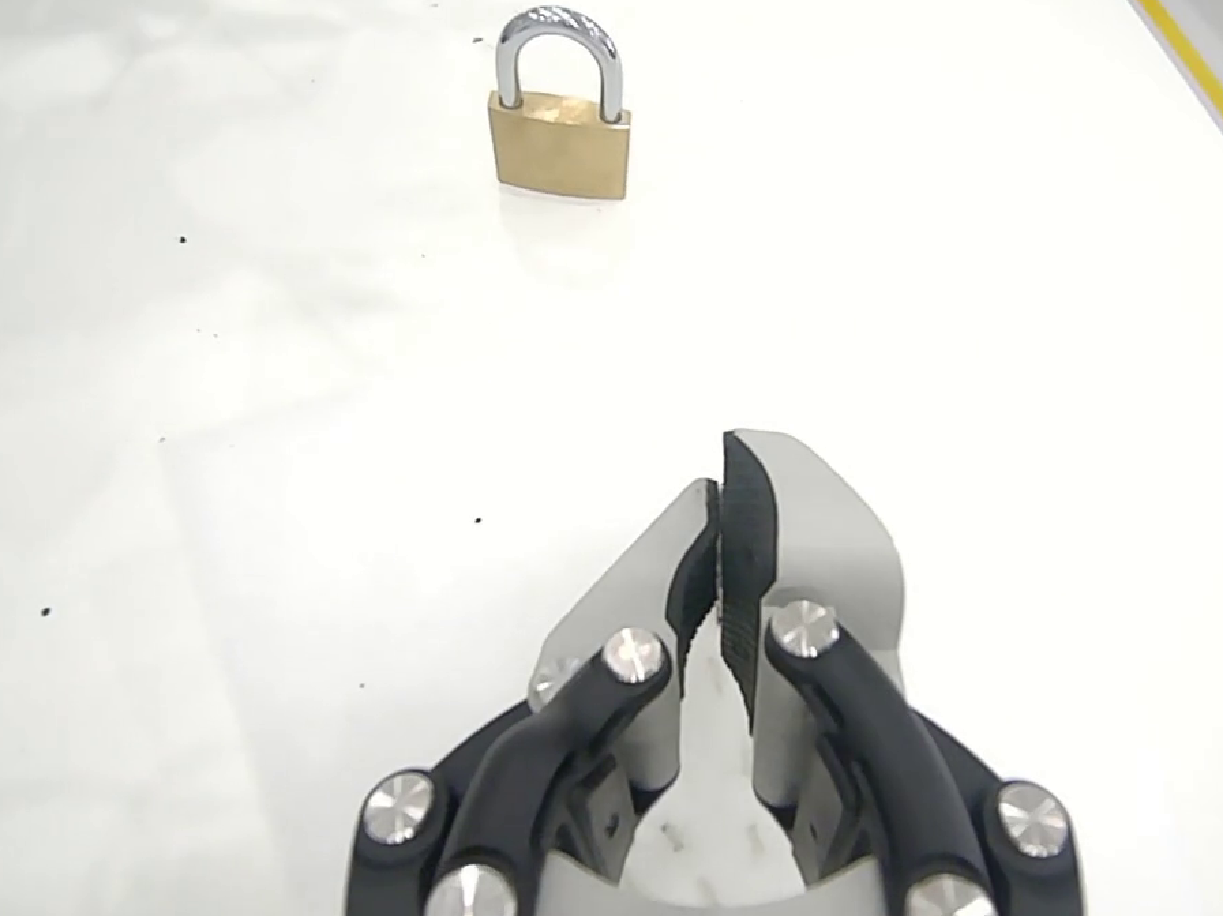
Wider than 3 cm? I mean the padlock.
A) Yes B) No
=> A)
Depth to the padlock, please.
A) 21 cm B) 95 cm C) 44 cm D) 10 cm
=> A)
